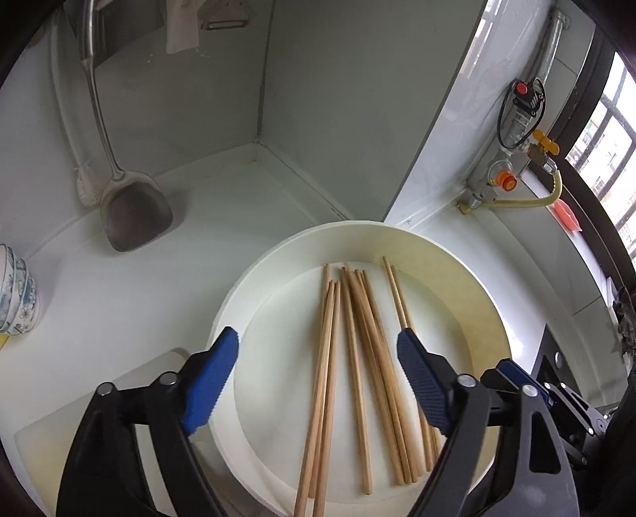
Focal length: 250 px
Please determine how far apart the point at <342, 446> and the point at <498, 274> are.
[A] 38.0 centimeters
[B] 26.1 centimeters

A

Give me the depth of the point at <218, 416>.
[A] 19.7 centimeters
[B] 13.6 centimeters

B

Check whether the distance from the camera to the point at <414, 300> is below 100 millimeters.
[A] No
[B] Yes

A

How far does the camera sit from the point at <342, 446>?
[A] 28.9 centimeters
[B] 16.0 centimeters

B

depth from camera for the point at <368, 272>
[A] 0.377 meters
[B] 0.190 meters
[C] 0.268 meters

C

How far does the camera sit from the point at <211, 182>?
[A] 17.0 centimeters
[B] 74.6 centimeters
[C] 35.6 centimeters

C

